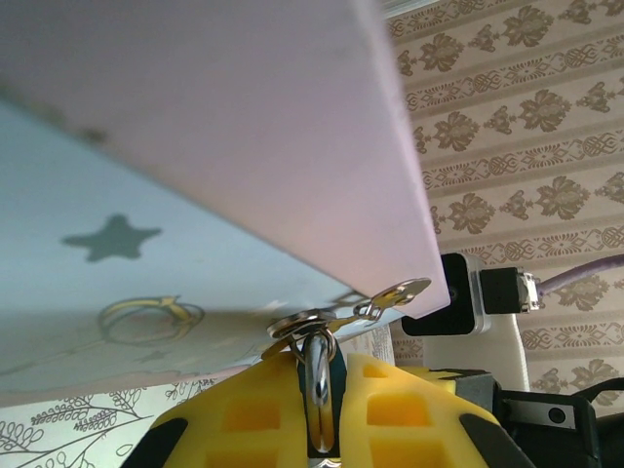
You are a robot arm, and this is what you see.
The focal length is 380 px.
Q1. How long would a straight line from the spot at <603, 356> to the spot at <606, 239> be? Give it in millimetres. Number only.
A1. 175

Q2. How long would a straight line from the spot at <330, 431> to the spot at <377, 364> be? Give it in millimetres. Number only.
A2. 20

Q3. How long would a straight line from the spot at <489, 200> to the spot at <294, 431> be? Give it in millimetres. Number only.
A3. 633

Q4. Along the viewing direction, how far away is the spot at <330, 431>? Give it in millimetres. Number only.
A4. 69

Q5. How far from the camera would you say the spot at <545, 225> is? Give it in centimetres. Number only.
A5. 59.0

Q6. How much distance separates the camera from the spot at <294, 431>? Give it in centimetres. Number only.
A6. 6.0

